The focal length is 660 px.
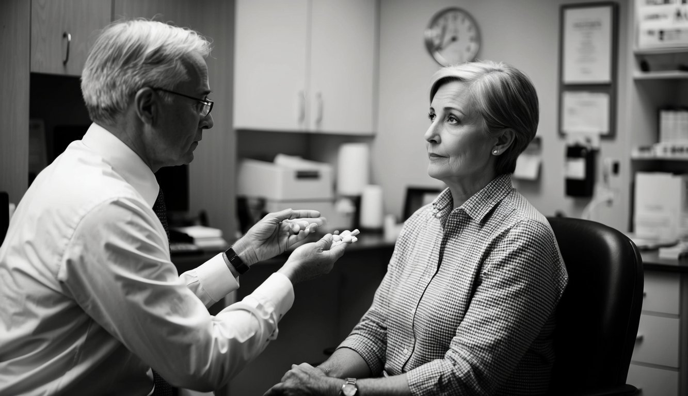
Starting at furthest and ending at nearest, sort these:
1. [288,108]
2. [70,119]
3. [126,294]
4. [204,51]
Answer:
[288,108] > [70,119] > [204,51] > [126,294]

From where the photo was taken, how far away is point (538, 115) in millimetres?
1640

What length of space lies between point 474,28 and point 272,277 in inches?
109

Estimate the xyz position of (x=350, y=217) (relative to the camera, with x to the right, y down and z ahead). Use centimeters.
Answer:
(4, 12, 391)

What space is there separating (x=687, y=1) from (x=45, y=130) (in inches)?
112

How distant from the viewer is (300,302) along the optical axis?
139 inches

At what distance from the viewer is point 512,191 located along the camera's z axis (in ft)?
5.41

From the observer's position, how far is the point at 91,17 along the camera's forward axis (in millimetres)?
2660

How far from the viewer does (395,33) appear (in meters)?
4.00

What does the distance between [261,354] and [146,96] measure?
2371 millimetres

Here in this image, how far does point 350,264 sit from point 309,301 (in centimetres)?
31

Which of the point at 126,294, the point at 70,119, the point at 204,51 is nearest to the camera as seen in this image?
the point at 126,294

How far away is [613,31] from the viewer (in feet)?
10.7

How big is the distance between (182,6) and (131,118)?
1.93 m

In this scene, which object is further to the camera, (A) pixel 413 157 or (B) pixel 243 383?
(A) pixel 413 157

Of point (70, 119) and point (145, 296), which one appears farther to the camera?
point (70, 119)

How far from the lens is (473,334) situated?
142 cm

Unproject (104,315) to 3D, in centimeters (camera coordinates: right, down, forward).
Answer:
(-41, 20, 112)

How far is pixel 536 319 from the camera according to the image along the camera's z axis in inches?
57.1

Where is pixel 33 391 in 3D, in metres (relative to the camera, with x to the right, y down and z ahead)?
(-0.54, 0.34, 1.14)

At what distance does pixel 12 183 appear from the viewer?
247 cm

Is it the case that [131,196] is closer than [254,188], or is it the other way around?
[131,196]

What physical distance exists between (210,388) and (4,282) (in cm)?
43
